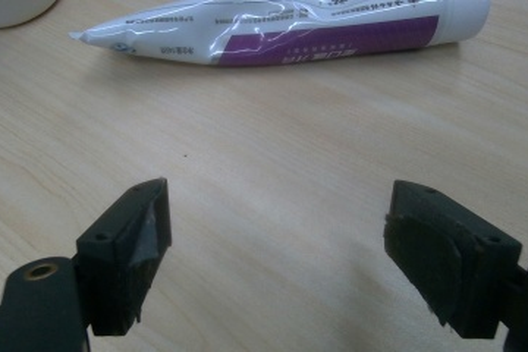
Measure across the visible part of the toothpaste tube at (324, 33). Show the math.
Real size ~ 20.0 cm
Edge pixels: (74, 33), (477, 33)
Size in pixels = 477 - 74 = 403 px
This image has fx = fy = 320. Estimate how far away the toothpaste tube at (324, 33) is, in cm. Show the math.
Depth = focal length * real size / size in pixels = 320 * 20.0 / 403 = 15.9 cm
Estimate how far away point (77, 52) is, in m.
0.191
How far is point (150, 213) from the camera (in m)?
0.081
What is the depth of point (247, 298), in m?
0.120
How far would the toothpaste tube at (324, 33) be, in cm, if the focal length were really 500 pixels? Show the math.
Depth = focal length * real size / size in pixels = 500 * 20.0 / 403 = 24.8 cm
